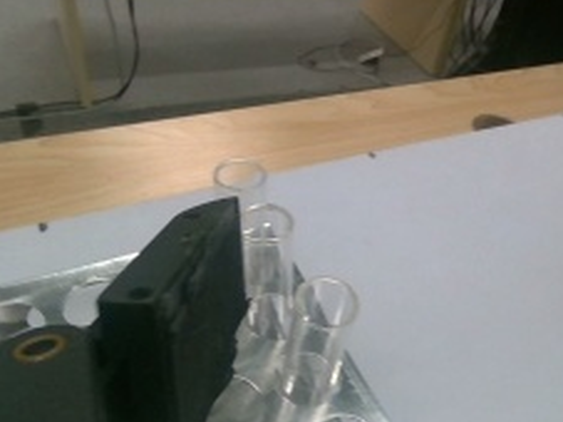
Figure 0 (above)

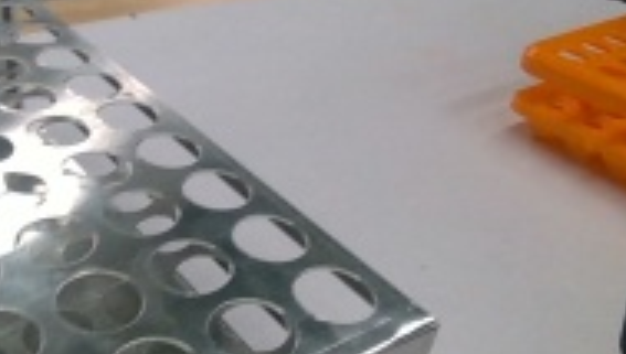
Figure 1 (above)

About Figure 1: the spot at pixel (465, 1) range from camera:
0.60 metres.
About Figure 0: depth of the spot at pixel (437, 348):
0.25 metres.
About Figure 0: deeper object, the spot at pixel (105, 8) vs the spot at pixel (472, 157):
The spot at pixel (105, 8).
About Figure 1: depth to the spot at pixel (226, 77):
0.42 metres.
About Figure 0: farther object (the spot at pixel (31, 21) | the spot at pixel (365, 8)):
The spot at pixel (365, 8).
